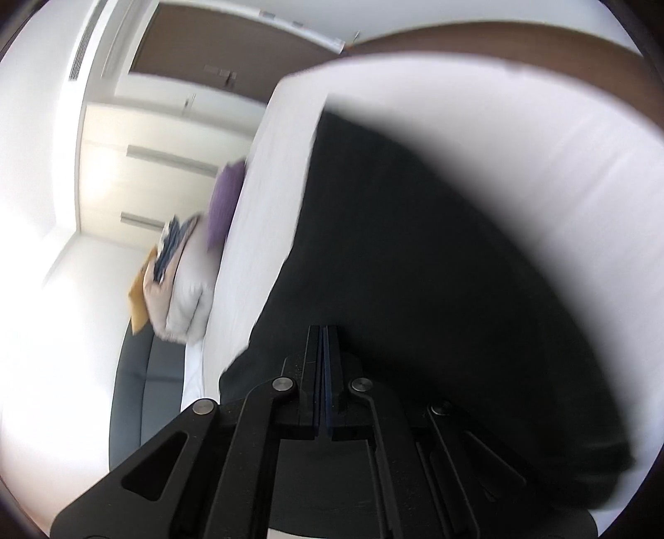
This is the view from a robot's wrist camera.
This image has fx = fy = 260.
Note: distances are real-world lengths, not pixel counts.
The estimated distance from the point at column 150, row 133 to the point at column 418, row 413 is 2.64 m.
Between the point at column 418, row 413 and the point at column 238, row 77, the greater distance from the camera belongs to the point at column 238, row 77.
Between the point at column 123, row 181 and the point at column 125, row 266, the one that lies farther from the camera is the point at column 125, row 266.
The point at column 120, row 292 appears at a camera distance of 2.02 m.
